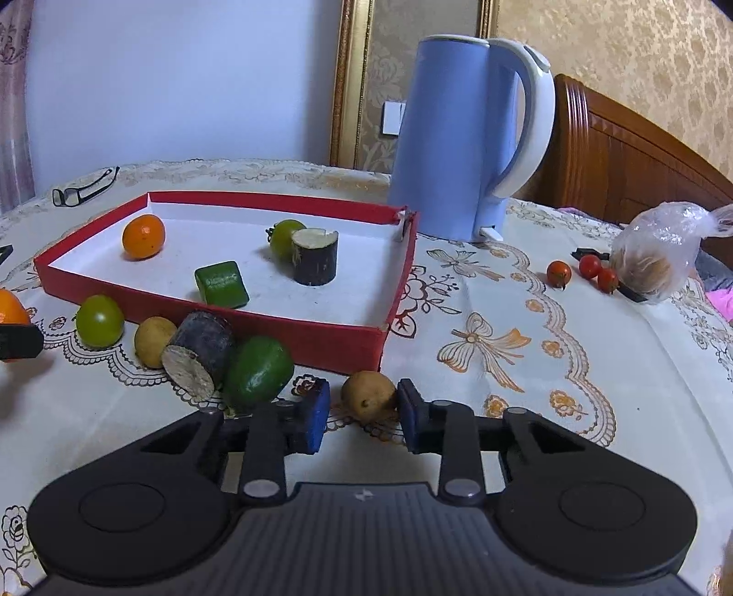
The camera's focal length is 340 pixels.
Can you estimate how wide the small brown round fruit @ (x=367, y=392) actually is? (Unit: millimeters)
About 23 mm.

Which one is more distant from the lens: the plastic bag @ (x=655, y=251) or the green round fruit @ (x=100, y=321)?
The plastic bag.

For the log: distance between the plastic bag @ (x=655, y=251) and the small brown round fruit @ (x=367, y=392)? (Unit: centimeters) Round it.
About 32 cm.

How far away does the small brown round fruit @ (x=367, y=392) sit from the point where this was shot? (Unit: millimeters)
About 149 mm.

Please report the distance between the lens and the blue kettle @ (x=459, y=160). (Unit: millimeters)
About 319 mm.

